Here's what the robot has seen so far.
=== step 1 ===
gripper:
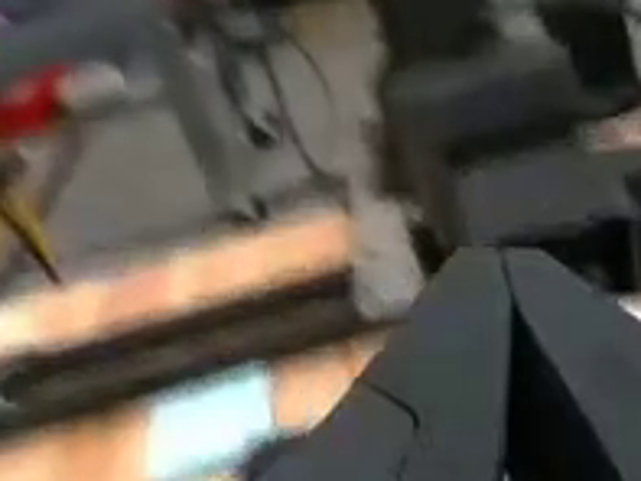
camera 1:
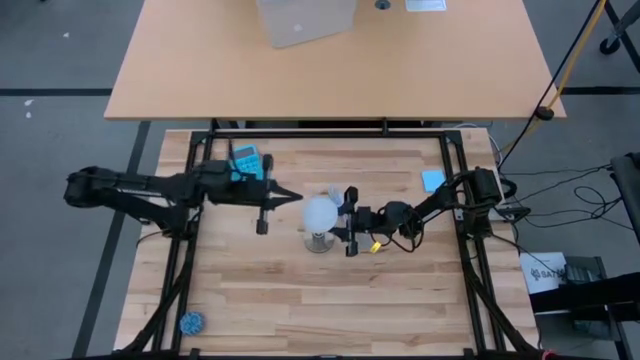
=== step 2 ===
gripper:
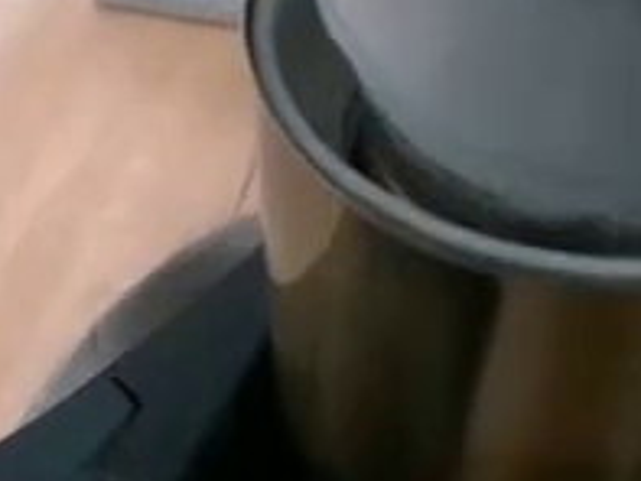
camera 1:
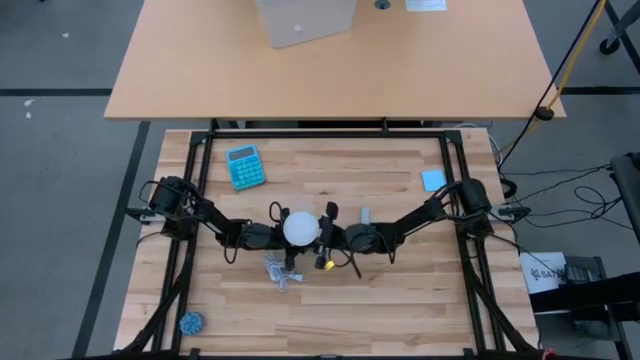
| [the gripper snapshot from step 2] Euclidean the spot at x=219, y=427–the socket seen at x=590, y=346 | 24 millimeters. |
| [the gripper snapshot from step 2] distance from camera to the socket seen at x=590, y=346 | 59 millimeters. |
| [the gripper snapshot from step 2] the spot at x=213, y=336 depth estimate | 82 millimeters. |
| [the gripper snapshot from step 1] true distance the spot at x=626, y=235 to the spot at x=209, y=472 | 378 millimeters. |
